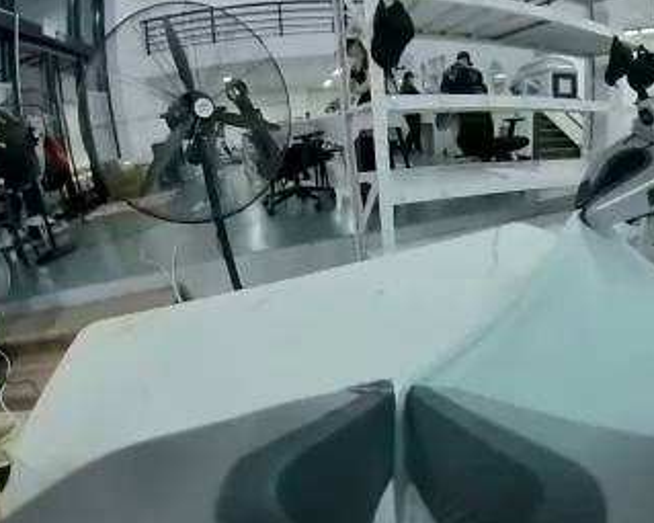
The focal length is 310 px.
Operator: checking depth order, pixel x=177, y=372 or pixel x=544, y=222 nearer the camera?
Robot: Closer: pixel x=177, y=372
Operator: distance pixel x=544, y=222 and pixel x=253, y=263
Answer in cm.
Robot: Somewhere around 194.7 cm.
Operator: Is pixel x=329, y=232 in excess of 100 cm from the lens?
Robot: yep
Operator: what depth is pixel x=546, y=243 at
Answer in cm.
Robot: Its depth is about 39.5 cm.
